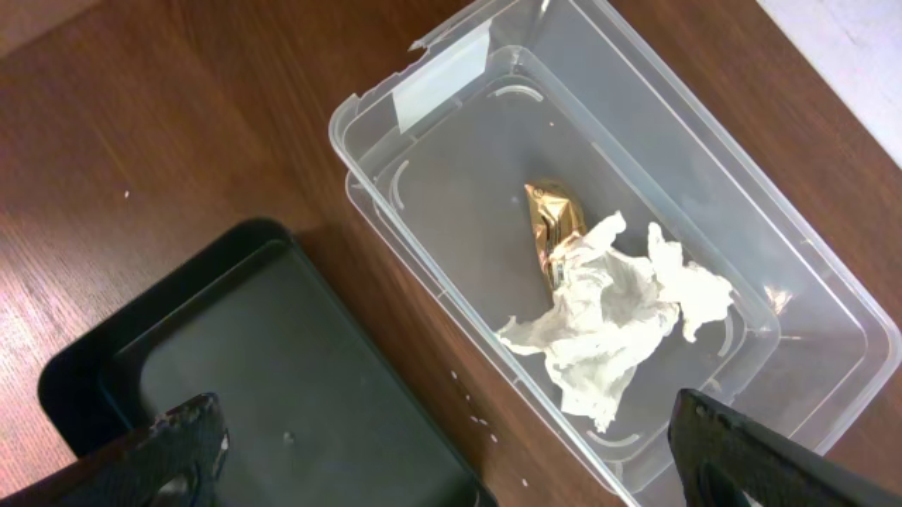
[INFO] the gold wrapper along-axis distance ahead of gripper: 242 mm
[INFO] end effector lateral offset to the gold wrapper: right: 75 mm
